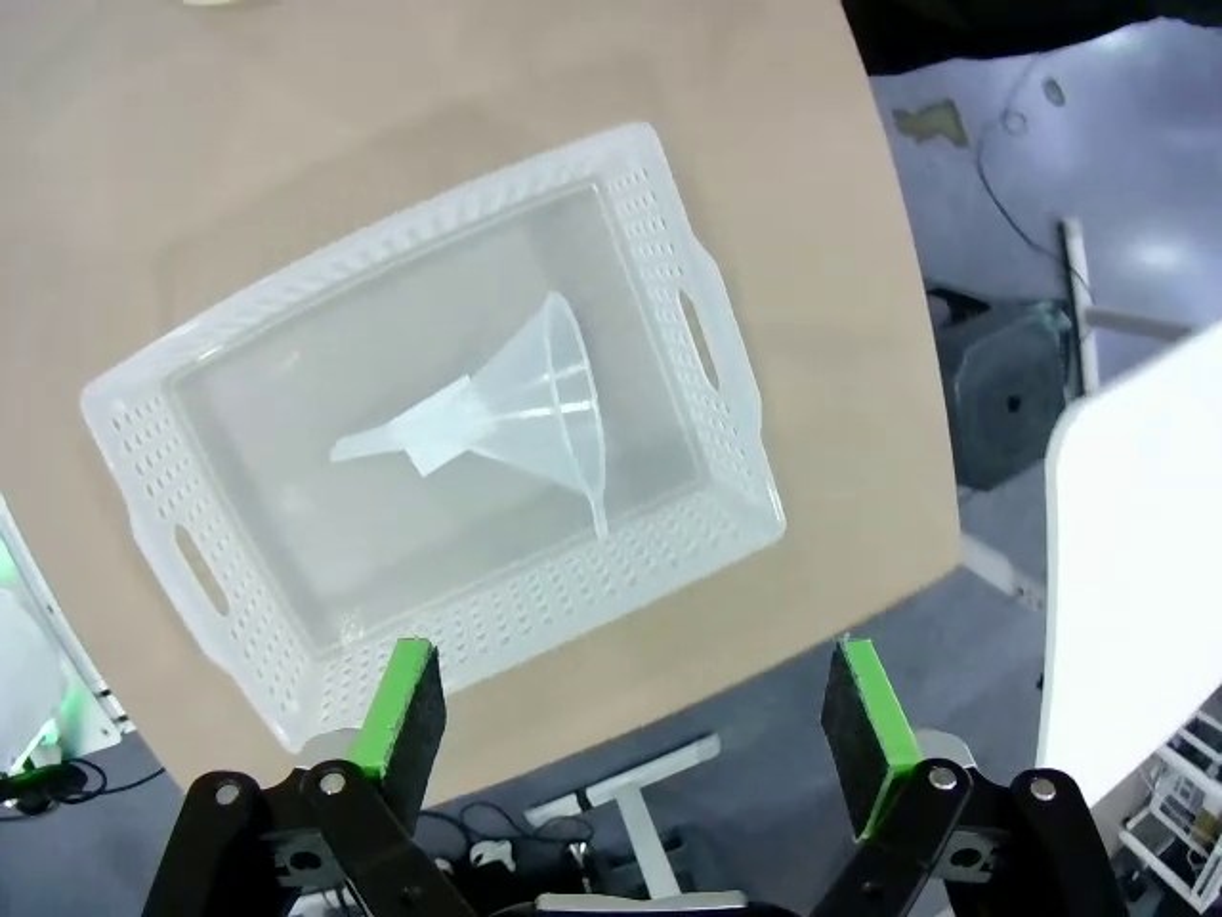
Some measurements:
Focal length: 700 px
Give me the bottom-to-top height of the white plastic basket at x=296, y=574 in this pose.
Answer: 0.071 m.
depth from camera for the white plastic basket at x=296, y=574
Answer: 0.368 m.
